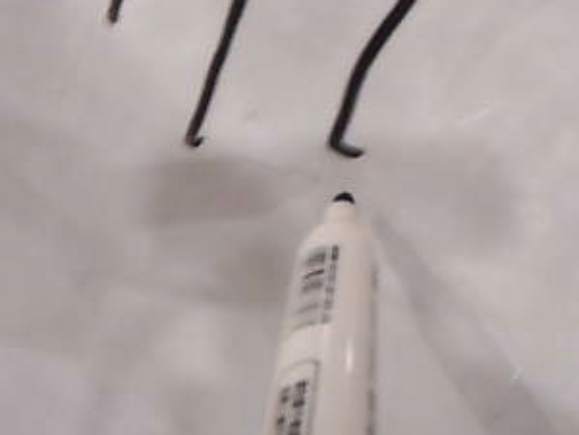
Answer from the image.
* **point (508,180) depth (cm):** 17.8
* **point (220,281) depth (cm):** 21.3
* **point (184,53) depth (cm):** 19.3
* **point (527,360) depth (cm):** 19.2
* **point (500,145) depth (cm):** 17.5
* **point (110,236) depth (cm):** 22.0
